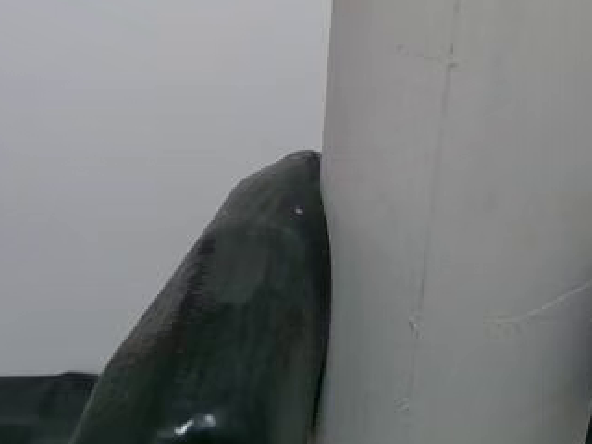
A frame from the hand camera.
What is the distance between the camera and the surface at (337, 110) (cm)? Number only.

7.7

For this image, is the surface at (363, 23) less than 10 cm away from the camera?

yes

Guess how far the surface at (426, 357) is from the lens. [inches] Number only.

3.1

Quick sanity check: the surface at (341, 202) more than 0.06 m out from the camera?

yes

